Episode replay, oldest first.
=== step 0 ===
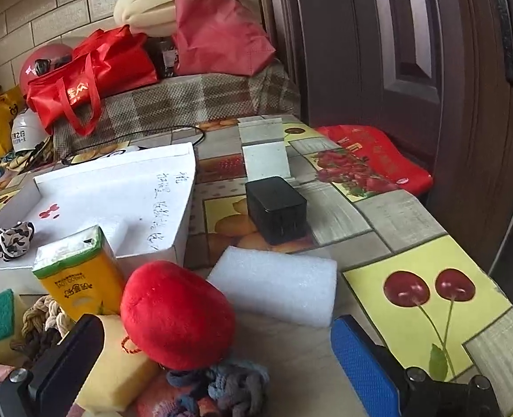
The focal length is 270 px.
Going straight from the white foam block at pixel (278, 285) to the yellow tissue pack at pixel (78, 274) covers 128 mm.
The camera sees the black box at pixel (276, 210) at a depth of 230 mm.
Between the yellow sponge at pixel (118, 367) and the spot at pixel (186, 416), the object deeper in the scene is the yellow sponge at pixel (118, 367).
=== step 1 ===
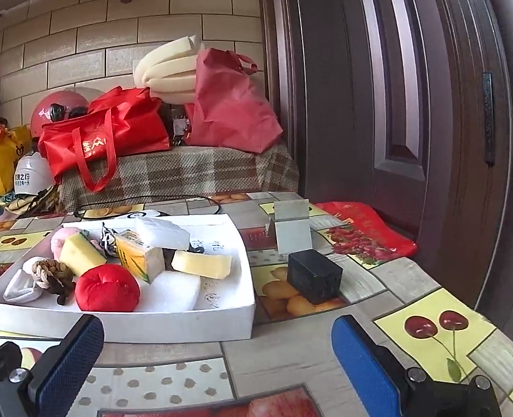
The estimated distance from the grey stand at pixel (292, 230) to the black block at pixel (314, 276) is 135 mm.
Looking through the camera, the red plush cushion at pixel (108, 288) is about 212 mm away.
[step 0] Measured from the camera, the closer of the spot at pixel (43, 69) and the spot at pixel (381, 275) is the spot at pixel (381, 275).
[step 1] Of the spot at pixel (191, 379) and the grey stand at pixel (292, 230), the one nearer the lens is the spot at pixel (191, 379).
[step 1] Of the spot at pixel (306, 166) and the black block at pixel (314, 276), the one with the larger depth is the spot at pixel (306, 166).
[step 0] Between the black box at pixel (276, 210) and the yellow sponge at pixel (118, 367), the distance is 168 mm.
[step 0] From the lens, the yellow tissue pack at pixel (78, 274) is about 136 mm away.
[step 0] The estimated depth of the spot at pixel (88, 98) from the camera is 596 mm.
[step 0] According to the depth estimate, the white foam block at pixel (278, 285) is 175 mm from the camera.
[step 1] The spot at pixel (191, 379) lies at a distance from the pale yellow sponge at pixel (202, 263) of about 128 mm.
